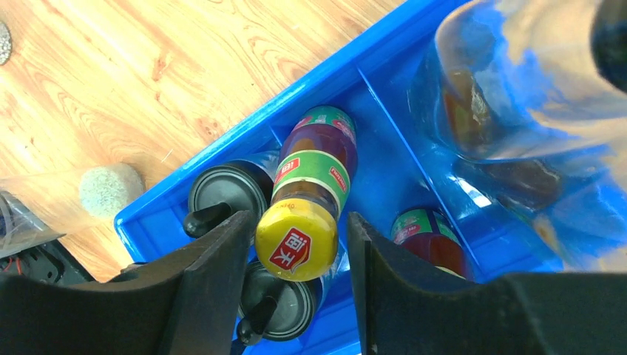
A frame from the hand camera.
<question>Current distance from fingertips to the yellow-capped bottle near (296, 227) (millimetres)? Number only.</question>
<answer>20</answer>
